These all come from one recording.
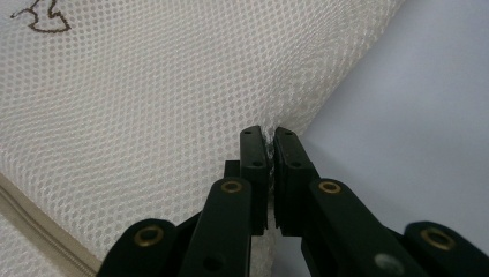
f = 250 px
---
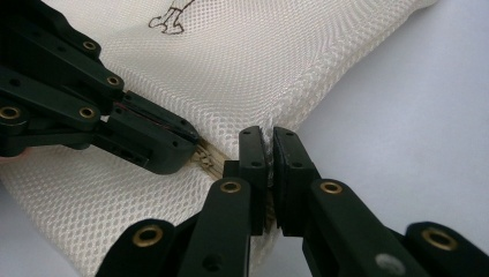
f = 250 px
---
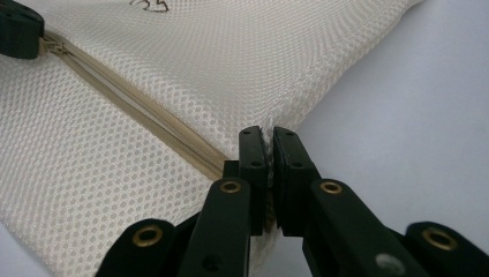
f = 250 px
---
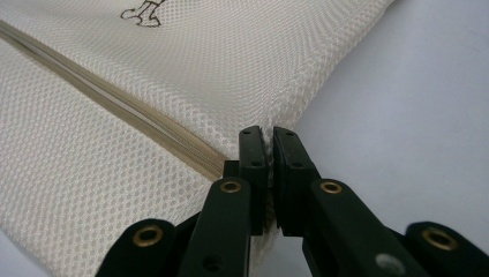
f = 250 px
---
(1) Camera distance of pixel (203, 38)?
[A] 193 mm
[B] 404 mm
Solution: [A] 193 mm
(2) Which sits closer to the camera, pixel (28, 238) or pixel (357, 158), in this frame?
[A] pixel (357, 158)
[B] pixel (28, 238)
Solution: [B] pixel (28, 238)
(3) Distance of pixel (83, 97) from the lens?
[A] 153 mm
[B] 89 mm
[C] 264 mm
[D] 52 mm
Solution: [A] 153 mm
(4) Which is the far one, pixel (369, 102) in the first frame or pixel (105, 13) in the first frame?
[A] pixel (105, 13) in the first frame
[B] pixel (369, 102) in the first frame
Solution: [A] pixel (105, 13) in the first frame
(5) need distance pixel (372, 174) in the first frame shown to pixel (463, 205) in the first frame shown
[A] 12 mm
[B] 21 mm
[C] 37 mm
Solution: [C] 37 mm
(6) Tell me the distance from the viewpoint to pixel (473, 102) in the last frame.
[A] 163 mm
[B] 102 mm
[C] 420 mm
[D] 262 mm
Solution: [A] 163 mm
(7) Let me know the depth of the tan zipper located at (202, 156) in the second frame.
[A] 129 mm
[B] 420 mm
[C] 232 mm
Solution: [A] 129 mm
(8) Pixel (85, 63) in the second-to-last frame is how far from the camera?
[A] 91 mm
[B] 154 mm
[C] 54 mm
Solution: [B] 154 mm
